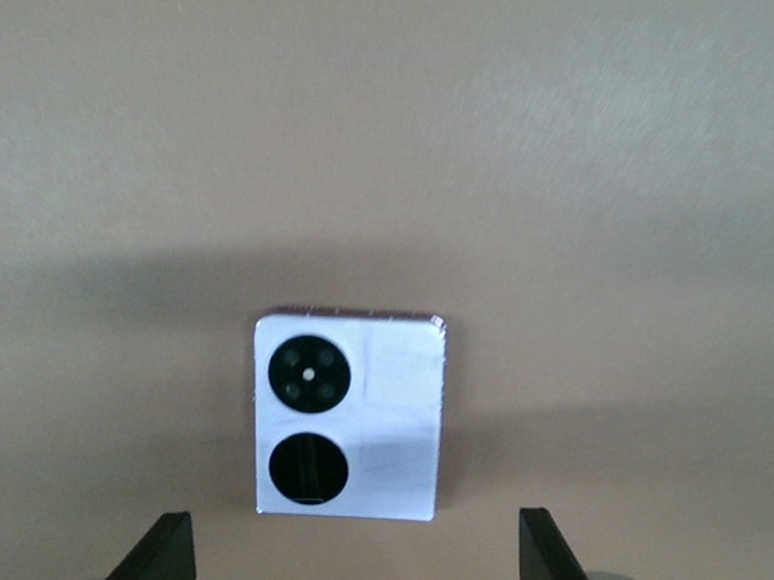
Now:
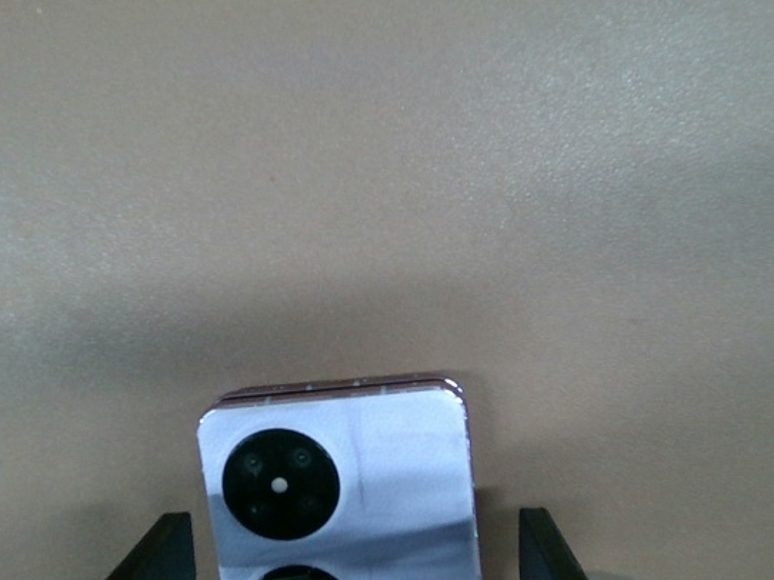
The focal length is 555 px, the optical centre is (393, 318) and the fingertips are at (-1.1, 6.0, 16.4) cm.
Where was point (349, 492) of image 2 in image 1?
[356, 387]
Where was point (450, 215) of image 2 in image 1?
[455, 201]
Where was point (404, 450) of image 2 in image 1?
[399, 362]
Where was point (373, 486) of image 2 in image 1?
[373, 384]
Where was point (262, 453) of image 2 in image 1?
[299, 350]
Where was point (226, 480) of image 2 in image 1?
[271, 366]
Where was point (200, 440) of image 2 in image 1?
[256, 335]
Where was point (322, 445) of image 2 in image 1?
[342, 350]
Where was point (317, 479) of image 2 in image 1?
[335, 374]
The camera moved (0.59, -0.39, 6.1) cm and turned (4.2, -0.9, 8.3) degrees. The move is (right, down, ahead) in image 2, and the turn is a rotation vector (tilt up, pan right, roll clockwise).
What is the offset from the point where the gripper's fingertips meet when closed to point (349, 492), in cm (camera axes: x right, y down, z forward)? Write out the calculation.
In image 1: (356, 387)
Lens distortion: small
Corrected for the turn = (356, 387) rotated by (-4.2, 0.9, -8.3) degrees = (378, 433)
Disparity in y = 433 - 492 = -59 px
Pixels from centre = 433 - 318 = 115 px
Depth = (focal length · move down - pixels from centre · move ahead) / disparity = (555 · (-0.39) - 115 · 6.1) / (-59) = (-216.45 - 701.5) / (-59) = -917.95 / (-59) = 15.6 cm
Right of the camera = (x - centre x) · depth / focal length = (349 - 393) · 15.6 / 555 = -1.2 cm
Down from the camera = (y - centre y) · depth / focal length = (492 - 318) · 15.6 / 555 = 4.9 cm
Offset = (right, down, depth) - fingertips = (-1.2, 4.9, 15.6) - (-1.1, 6.0, 16.4) = (-0.1, -1.1, -0.8) cm
Would the fingertips close on that exact spot? maybe
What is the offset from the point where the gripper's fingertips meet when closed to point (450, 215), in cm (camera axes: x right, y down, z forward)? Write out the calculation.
In image 1: (455, 201)
Lens distortion: small
Corrected for the turn = (455, 201) rotated by (-4.2, 0.9, -8.3) degrees = (449, 234)
Disparity in y = 234 - 215 = 19 px
Pixels from centre = 234 - 318 = -84 px
Depth = (focal length · move down - pixels from centre · move ahead) / disparity = (555 · (-0.39) - (-84) · 6.1) / 19 = (-216.45 - (-512.4)) / 19 = 295.95 / 19 = 15.6 cm
Right of the camera = (x - centre x) · depth / focal length = (450 - 393) · 15.6 / 555 = 1.6 cm
Down from the camera = (y - centre y) · depth / focal length = (215 - 318) · 15.6 / 555 = -2.9 cm
Offset = (right, down, depth) - fingertips = (1.6, -2.9, 15.6) - (-1.1, 6.0, 16.4) = (2.7, -8.9, -0.8) cm
Would the fingertips close on that exact spot? no
